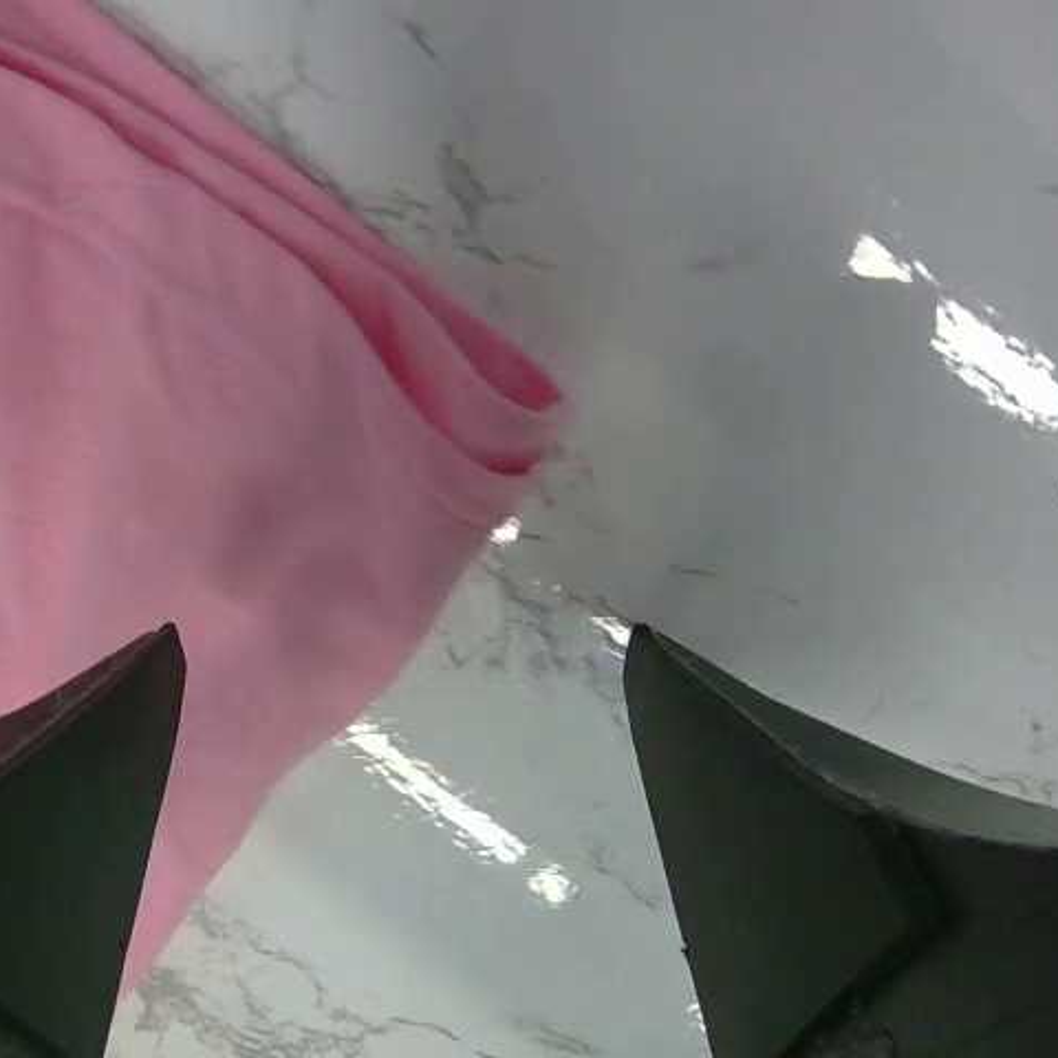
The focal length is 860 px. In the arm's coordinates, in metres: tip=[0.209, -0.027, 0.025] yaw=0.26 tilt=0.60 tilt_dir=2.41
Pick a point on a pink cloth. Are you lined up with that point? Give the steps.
Pink cloth: at (71, 384)
Where the gripper would land if it went straight down: (433, 610)
Offset right in the picture: about -0.074 m
Offset up in the picture: about 0.039 m
Picture right, in the arm's axes = (cos(yaw), sin(yaw)) = (cos(0.26), sin(0.26)) = (0.966, 0.257)
Picture up, in the arm's axes = (-sin(yaw), cos(yaw)) = (-0.257, 0.966)
Move = offset right * picture right + offset up * picture up = -0.074 * (0.966, 0.257) + 0.039 * (-0.257, 0.966) = (-0.082, 0.019) m
Target = tip + move = (0.209, -0.027) + (-0.082, 0.019) = (0.127, -0.008) m
Length of the move = sqrt((-0.082)^2 + 0.019^2) = 0.084 m
Lined up (within 0.02 m)? 0.084 >= 0.02, so no
